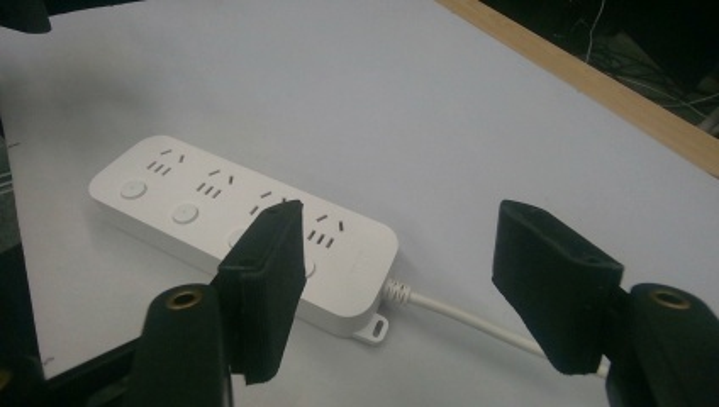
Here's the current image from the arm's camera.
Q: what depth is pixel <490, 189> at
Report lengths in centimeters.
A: 30.5 cm.
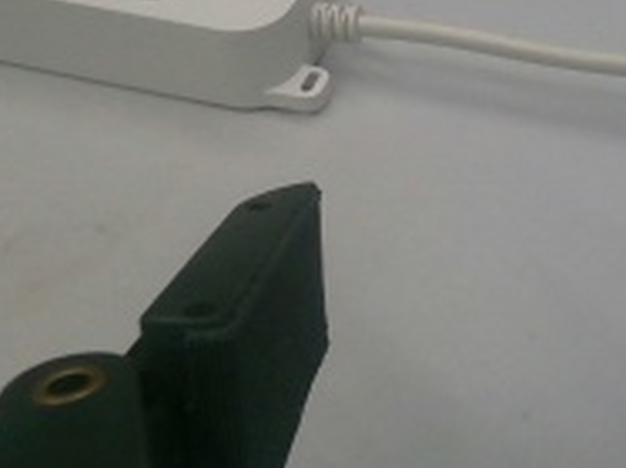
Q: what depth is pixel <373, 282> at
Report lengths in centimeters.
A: 19.8 cm.
